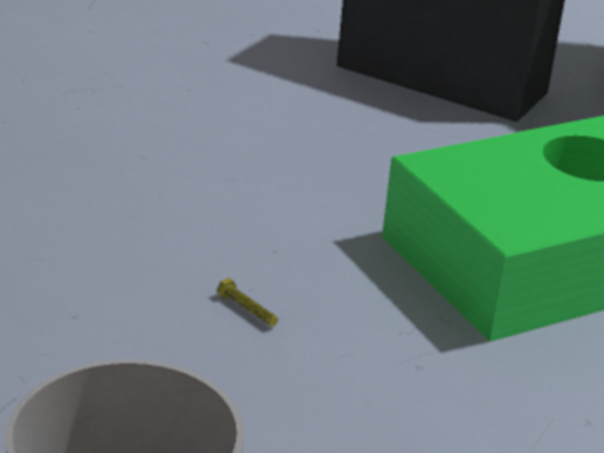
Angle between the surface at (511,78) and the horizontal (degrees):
90
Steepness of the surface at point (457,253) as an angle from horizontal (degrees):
90
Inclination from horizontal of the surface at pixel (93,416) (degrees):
88
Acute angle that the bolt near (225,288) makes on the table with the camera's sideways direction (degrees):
47
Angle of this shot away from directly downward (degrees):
59
